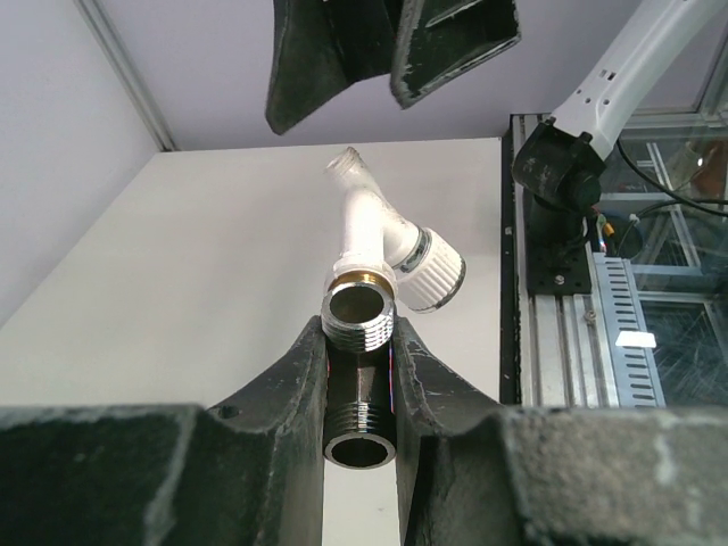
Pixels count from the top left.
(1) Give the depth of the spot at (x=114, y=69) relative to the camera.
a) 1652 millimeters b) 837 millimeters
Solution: b
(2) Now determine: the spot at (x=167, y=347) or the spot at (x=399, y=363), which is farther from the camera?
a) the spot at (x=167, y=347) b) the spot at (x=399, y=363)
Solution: a
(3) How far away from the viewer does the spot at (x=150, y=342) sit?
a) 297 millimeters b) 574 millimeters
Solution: b
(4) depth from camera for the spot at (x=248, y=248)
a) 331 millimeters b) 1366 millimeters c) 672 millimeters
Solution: c
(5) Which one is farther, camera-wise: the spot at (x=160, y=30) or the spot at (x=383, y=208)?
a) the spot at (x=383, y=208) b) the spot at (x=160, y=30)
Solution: b
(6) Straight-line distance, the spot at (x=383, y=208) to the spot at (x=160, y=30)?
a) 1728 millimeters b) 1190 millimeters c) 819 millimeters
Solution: c
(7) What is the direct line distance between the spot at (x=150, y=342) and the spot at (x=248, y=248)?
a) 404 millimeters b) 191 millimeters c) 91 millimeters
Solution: b
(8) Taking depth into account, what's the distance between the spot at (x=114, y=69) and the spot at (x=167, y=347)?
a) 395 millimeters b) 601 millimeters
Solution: b
